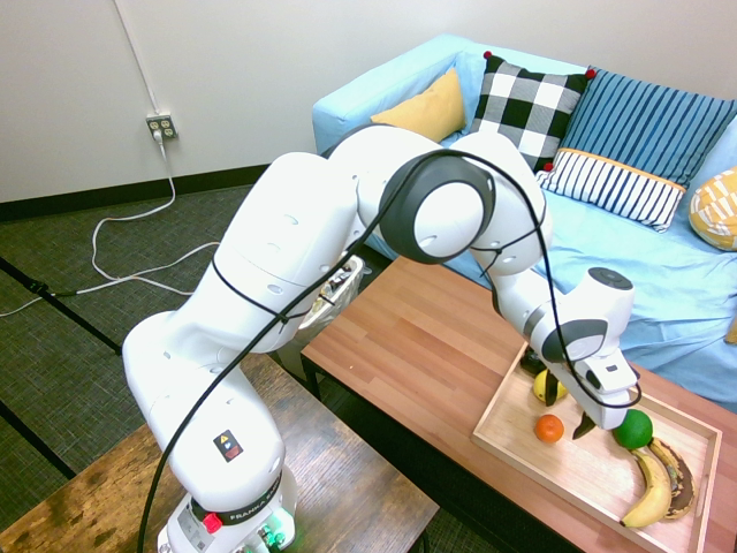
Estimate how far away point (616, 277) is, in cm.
69.4
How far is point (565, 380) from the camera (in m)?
0.84
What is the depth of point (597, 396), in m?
0.76
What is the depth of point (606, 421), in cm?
74.2
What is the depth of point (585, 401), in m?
0.79
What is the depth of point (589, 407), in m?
0.78
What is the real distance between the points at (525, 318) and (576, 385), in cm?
20.0
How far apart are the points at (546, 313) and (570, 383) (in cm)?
21.5
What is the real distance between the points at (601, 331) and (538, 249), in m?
0.24
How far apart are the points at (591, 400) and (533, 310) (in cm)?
21.1
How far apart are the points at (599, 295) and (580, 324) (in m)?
0.06
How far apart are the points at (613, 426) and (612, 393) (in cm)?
6.3
